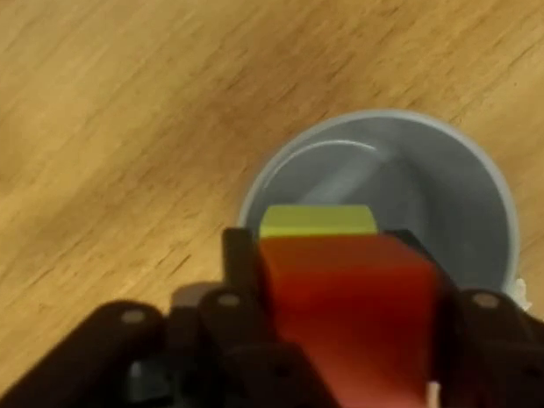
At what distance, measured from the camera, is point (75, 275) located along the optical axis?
24.4cm

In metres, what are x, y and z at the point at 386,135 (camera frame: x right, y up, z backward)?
(0.039, 0.024, -0.227)

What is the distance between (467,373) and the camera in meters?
0.115

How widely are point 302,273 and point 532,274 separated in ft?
0.558

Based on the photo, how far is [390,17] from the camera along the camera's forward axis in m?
0.246

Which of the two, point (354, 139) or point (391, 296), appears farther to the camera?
point (354, 139)

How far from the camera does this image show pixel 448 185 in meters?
0.226

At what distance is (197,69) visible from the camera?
0.782 ft

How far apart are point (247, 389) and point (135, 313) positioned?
3.3cm

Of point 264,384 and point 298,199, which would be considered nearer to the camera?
point 264,384

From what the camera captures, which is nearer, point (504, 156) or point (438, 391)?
point (438, 391)

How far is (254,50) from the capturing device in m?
0.240

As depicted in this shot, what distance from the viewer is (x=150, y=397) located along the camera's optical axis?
115mm

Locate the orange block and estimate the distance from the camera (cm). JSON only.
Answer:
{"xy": [351, 309], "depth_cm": 13.2}

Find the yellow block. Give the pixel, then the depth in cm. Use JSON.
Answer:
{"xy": [319, 219], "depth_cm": 16.6}

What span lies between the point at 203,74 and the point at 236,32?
0.064 ft

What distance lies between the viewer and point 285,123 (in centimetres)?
24.7

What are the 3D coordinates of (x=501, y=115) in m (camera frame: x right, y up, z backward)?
(0.087, 0.034, -0.258)

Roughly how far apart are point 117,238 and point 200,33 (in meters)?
0.084
